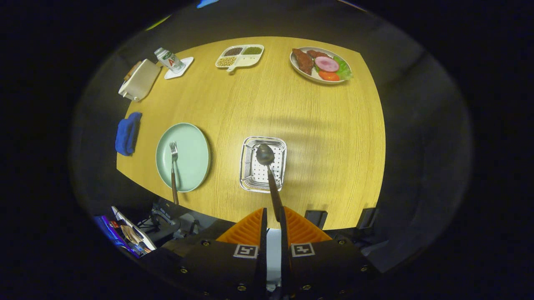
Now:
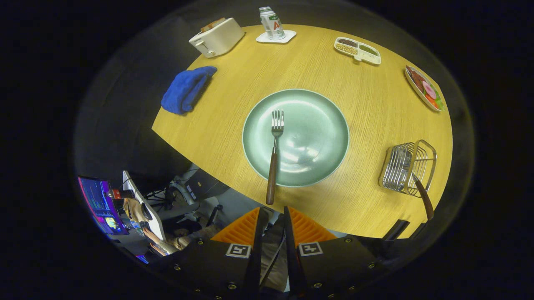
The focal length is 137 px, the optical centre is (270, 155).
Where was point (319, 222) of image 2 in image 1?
[221, 216]
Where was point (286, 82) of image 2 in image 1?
[177, 116]
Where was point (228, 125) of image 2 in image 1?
[153, 158]
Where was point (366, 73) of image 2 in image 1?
[240, 80]
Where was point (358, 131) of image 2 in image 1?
[224, 141]
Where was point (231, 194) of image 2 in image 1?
hidden
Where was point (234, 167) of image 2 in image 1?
[163, 186]
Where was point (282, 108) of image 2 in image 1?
[174, 140]
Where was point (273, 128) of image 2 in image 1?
[172, 155]
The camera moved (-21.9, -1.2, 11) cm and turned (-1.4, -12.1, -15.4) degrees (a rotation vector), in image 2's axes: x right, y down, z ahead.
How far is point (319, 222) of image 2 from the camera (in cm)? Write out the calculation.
Match in image 1: (221, 216)
Lens distortion: too large to triangulate
Estimated depth ≈ 25.0 cm
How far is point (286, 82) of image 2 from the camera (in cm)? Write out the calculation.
Match in image 1: (177, 116)
Lens distortion: too large to triangulate
Estimated depth ≈ 29.9 cm
